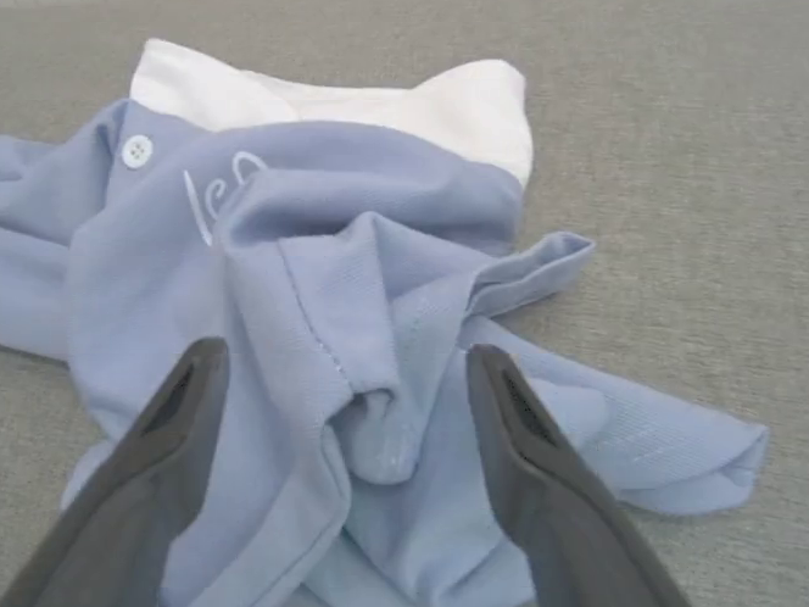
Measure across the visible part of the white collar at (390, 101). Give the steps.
Actual span ≈ 17.3 cm
Edges: (142, 58), (528, 126)
Span in pixels = sqrt((528 - 142)^2 + (126 - 58)^2) = 392 px
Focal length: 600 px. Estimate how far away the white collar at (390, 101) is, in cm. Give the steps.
Depth = focal length * actual span / span in pixels = 600 * 17.3 / 392 = 26.5 cm
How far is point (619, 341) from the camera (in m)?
0.207
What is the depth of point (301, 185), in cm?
17.6
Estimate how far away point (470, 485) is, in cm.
15.2
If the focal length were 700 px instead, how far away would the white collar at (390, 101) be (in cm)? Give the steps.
Depth = focal length * actual span / span in pixels = 700 * 17.3 / 392 = 30.9 cm
